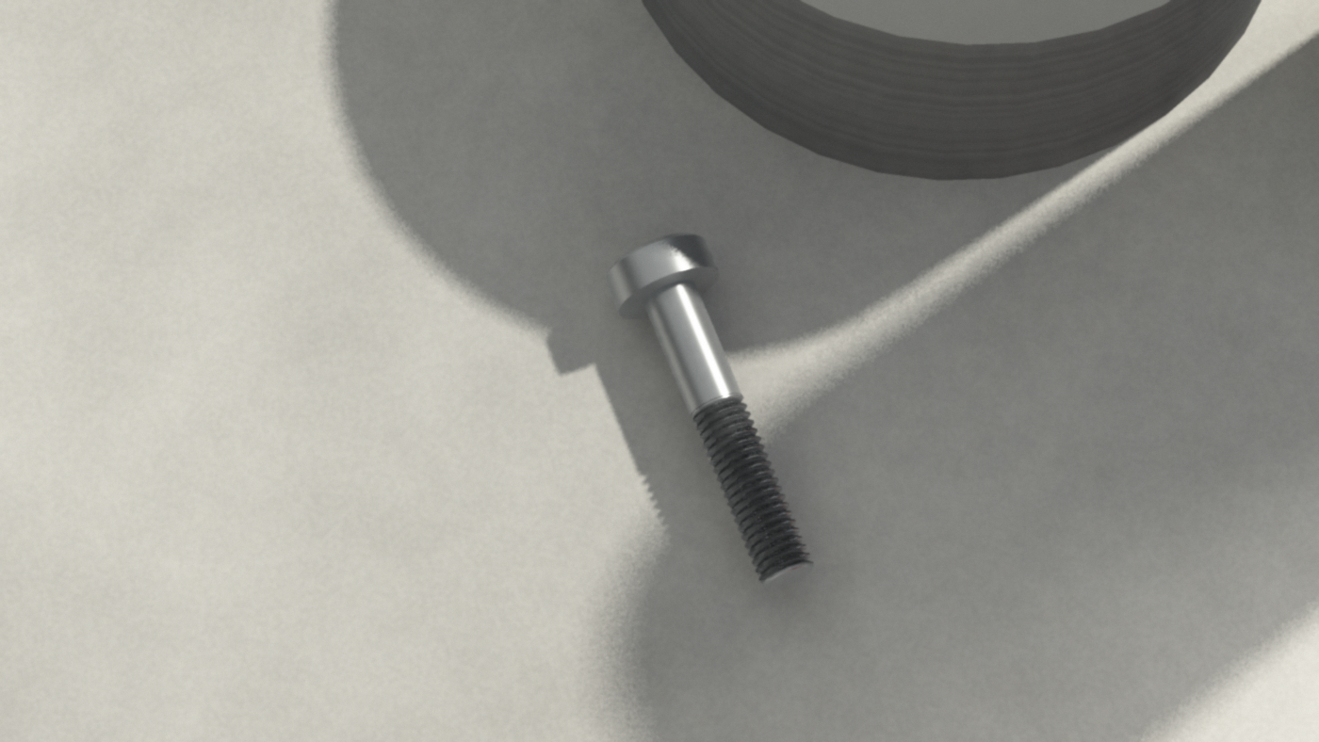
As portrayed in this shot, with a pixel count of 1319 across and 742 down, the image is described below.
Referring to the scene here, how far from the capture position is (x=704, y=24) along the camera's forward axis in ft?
1.600

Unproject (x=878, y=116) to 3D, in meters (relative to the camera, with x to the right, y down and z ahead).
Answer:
(0.030, -0.035, 0.483)

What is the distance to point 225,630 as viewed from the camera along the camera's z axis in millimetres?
480

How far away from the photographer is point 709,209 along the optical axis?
500 mm

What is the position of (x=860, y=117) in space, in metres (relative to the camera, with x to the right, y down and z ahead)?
(0.028, -0.035, 0.485)

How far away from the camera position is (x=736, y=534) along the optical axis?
0.485 meters

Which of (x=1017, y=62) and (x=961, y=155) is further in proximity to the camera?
(x=961, y=155)

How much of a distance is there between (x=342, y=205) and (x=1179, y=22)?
12.2 cm

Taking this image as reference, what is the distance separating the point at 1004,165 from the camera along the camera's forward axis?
49.7 centimetres

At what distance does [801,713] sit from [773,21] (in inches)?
3.71

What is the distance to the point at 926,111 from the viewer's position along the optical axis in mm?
478

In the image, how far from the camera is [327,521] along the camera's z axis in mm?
485

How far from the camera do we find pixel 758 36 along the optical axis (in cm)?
47.6

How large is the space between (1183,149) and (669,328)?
8.1cm

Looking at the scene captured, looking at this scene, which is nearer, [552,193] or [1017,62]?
[1017,62]

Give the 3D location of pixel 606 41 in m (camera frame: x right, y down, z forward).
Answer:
(-0.008, -0.048, 0.508)

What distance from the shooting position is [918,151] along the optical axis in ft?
1.615

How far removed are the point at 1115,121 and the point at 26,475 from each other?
0.528 ft

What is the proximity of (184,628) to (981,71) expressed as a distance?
0.133 metres

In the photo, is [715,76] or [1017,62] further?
[715,76]

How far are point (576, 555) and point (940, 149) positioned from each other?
0.077 metres
